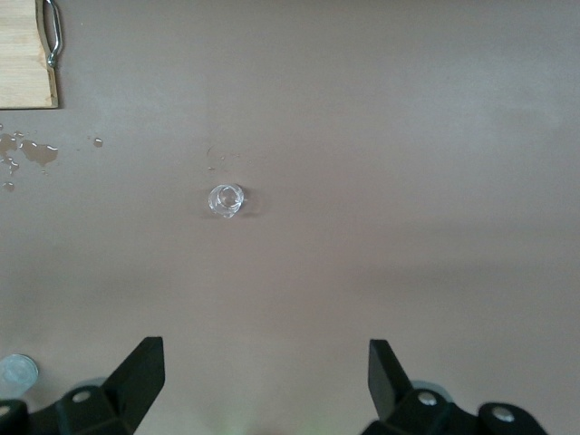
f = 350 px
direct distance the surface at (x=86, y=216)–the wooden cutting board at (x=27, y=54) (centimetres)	25.9
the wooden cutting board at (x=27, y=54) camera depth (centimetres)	52.8
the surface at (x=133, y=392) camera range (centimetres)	12.2
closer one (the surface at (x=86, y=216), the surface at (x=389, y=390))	surface at (x=389, y=390)
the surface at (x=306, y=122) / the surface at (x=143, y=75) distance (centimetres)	26.8
